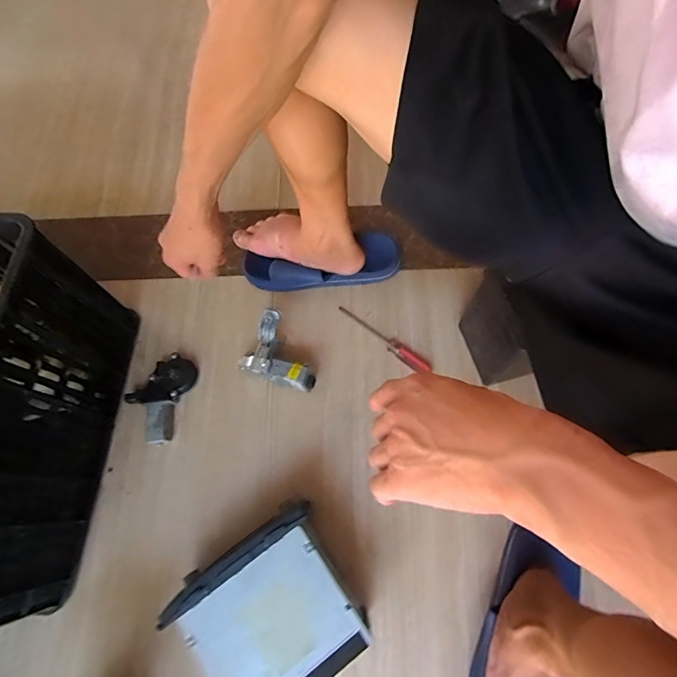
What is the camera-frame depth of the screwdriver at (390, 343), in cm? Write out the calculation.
Opposite edges: (343, 307), (427, 372)
Physical span across the line of sight ~ 18.6 cm
Apparent span = sqrt((427 - 343)**2 + (372 - 307)**2) = 106 px
Focal length ~ 420 px
Depth = focal length * physical span / apparent span = 420 * 18.6 / 106 = 73.7 cm
